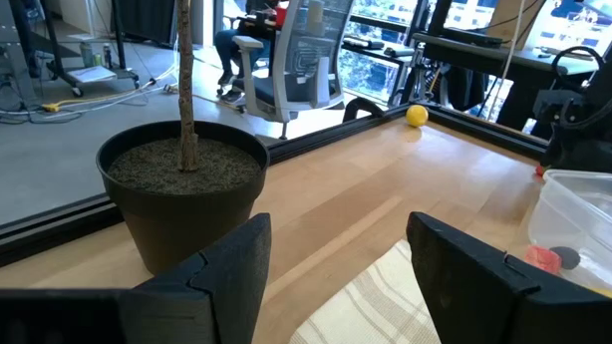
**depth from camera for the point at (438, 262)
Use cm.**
It's about 8.3 cm away.

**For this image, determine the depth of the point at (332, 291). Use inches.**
The depth is 10.7 in.

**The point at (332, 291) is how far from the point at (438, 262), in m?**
The distance is about 0.205 m.

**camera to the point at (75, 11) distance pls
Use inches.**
It's 151.6 in away.

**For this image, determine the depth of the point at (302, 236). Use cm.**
It's 32.5 cm away.

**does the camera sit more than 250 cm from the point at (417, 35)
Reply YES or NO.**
NO

